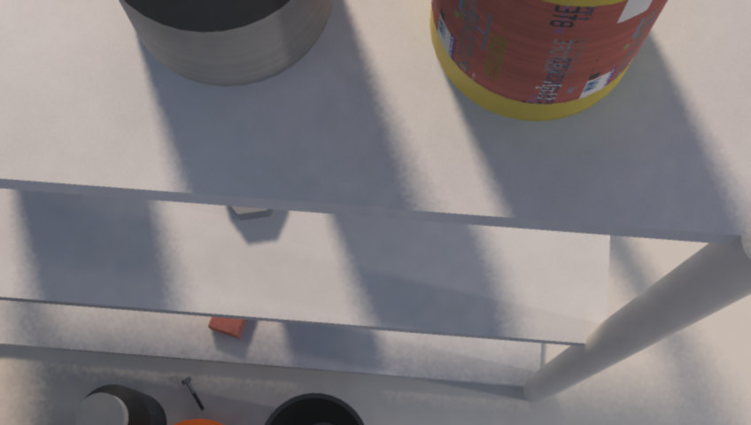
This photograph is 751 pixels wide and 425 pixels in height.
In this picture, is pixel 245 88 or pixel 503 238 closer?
pixel 245 88

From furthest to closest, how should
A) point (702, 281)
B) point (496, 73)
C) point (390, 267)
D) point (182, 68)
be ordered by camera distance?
1. point (390, 267)
2. point (702, 281)
3. point (182, 68)
4. point (496, 73)

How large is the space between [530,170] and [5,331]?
1.911 ft

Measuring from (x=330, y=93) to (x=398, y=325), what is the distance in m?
0.25

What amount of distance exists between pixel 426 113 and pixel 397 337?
0.49m

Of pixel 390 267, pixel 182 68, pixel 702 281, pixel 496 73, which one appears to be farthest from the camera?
pixel 390 267

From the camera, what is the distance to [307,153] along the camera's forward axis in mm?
315

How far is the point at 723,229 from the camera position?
1.014 ft

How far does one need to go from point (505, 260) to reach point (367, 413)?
0.28 m

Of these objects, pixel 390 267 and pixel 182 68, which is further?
pixel 390 267

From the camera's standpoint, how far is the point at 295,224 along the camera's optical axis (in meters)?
0.56

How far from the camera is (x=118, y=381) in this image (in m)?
0.80

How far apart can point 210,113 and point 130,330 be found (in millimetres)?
510

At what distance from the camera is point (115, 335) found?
0.80 metres

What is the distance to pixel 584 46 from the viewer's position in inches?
10.35

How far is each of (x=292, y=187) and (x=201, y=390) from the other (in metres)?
0.52

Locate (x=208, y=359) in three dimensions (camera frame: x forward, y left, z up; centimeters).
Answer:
(79.4, 11.7, -10.3)

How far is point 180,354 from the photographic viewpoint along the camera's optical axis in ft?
2.61

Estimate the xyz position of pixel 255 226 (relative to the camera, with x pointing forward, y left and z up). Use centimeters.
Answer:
(56.3, 6.0, -0.7)

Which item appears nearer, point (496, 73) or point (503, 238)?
point (496, 73)

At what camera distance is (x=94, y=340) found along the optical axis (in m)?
0.80

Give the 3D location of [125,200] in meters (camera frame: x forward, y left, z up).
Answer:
(0.567, 0.126, 0.006)

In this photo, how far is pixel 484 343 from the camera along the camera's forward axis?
0.80m
